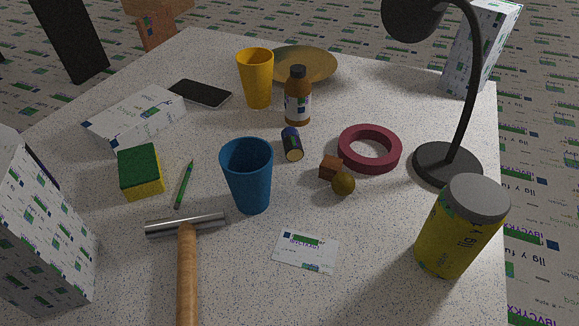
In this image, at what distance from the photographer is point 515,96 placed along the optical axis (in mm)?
2123

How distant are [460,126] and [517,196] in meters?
1.342

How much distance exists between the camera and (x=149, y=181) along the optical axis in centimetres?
49.9

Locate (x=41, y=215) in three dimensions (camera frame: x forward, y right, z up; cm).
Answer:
(33.5, -26.0, -5.4)

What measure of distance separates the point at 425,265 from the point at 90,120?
0.616m

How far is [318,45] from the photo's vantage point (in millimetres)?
2678

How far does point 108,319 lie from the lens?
38.7cm

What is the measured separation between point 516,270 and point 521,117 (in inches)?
43.99

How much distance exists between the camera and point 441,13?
0.539m

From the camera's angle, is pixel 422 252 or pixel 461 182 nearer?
pixel 461 182

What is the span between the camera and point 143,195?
1.680 ft

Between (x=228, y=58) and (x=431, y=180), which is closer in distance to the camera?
(x=431, y=180)

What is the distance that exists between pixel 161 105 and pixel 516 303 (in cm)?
137.4

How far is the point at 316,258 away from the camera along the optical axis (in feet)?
1.445

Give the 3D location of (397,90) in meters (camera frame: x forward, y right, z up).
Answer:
(0.734, 0.247, 0.165)

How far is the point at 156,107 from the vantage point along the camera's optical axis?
628mm
